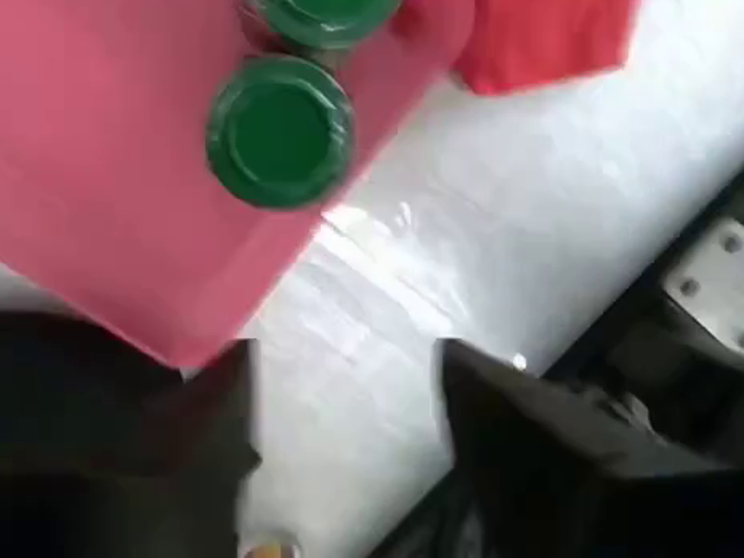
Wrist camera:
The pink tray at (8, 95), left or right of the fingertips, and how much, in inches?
Left: 5.8 in.
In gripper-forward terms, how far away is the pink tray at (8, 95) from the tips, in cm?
16.0 cm.
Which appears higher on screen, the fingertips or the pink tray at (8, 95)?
The pink tray at (8, 95).
